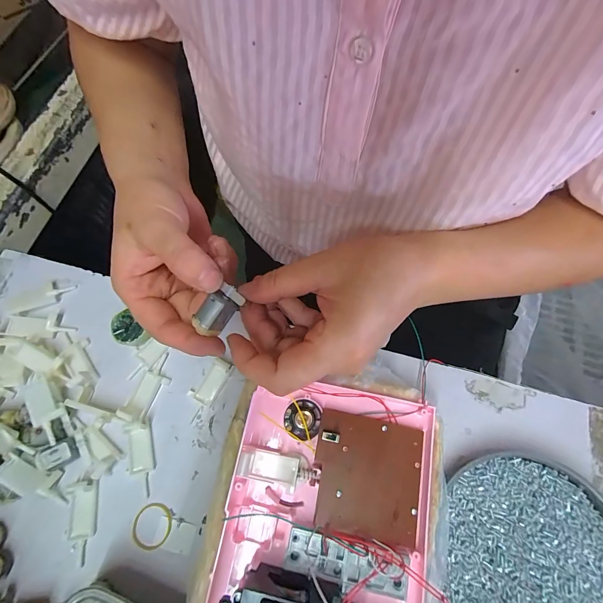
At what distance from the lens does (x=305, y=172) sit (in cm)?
22.0

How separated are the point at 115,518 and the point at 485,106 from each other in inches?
14.72

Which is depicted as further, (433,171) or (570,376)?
(570,376)

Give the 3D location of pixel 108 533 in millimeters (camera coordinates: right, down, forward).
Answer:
(-149, 179, 247)

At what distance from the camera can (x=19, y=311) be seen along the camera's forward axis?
30.2cm

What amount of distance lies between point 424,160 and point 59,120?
434 mm

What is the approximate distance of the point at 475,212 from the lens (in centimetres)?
19.7

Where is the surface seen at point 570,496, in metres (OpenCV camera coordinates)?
(0.193, 0.140, 0.230)

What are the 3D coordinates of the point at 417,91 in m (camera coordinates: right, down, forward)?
(0.062, -0.112, 0.171)

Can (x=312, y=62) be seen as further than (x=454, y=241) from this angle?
No

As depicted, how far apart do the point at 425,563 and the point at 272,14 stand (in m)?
0.32

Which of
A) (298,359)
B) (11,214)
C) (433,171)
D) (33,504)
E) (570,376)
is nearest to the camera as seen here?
(298,359)

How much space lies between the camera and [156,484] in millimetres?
259

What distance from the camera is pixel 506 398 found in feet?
0.89

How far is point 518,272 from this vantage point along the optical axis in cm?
21.4

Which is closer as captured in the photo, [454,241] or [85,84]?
[454,241]

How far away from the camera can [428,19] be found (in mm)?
150

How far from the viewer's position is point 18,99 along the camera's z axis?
0.40 meters

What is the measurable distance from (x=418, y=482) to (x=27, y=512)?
302 mm

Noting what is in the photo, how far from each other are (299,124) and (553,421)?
0.30 meters

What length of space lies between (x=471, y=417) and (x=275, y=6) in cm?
30.6

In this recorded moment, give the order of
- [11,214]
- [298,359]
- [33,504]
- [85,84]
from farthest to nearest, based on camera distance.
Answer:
[11,214]
[85,84]
[33,504]
[298,359]

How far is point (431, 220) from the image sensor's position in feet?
0.69
